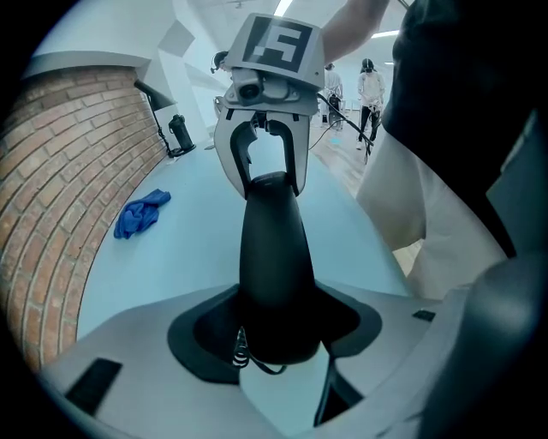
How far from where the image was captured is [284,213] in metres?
0.122

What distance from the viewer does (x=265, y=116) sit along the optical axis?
5.14 inches

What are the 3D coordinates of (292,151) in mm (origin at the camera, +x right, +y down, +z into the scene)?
(23, -79, 140)

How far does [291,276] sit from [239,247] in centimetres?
12.1

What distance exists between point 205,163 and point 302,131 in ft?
1.401

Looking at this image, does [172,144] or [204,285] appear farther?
[172,144]

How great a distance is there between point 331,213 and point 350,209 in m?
0.037

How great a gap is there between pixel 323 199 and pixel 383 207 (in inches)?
4.12

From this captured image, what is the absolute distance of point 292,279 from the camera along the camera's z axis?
92 mm

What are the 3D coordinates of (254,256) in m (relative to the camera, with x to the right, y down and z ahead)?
(-0.015, 0.031, 0.103)

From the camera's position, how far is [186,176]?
390mm

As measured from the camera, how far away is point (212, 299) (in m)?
0.071

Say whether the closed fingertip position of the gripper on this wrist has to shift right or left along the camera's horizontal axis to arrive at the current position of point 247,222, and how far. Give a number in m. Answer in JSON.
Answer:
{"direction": "left", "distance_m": 0.033}

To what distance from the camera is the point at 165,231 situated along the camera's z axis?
0.237 m

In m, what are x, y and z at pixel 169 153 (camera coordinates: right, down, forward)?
(-0.626, -0.392, 0.611)

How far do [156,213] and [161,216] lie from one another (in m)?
0.019

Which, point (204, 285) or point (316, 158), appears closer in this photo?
point (204, 285)

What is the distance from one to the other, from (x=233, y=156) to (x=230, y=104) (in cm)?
6.3

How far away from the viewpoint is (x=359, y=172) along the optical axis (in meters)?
1.418

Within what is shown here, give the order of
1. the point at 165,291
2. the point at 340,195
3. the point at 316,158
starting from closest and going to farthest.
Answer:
the point at 165,291 → the point at 340,195 → the point at 316,158

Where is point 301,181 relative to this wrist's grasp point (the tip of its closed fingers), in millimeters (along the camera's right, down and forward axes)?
(28, -99, 43)

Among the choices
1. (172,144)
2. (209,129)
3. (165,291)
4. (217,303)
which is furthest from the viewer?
(209,129)

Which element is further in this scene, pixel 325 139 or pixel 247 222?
pixel 325 139

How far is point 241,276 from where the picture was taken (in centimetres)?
9.9

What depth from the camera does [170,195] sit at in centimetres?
32.9

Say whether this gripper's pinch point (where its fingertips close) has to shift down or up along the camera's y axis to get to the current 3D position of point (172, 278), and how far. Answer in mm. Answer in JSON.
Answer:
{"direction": "down", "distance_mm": 45}

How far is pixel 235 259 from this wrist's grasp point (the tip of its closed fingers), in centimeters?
9.6
